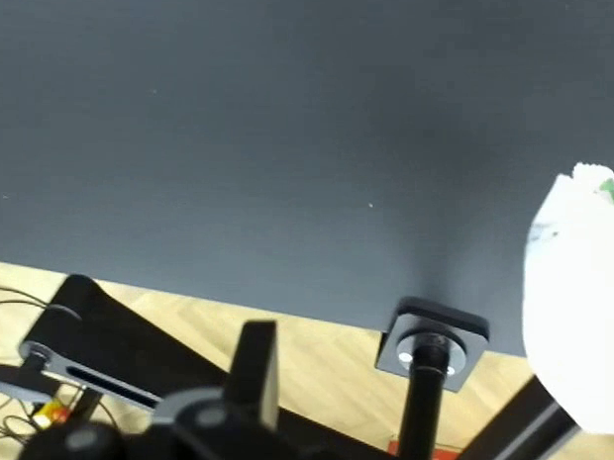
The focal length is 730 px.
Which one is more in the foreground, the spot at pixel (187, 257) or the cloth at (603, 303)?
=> The cloth at (603, 303).
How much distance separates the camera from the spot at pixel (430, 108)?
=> 46.3 centimeters.
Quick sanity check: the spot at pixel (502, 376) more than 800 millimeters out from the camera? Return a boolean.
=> True
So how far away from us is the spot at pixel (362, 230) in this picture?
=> 53.8 centimeters.
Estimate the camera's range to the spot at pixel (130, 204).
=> 57.5 centimeters.
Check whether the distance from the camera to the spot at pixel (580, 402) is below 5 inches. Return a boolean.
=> False
